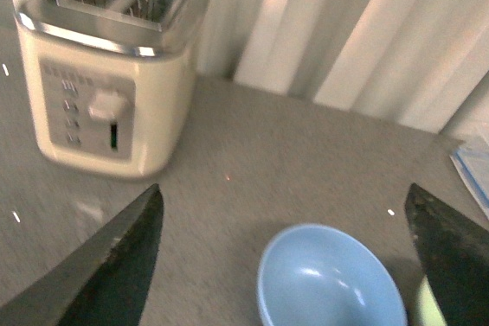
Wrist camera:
* **the blue bowl at <331, 278> ahead of fingertips along the tool axis:** 0.144 m
* **the blue bowl at <331, 278> offset from gripper (L/R):** right 0.075 m
* **Fingers up or down in cam image for the blue bowl at <331, 278>:** down
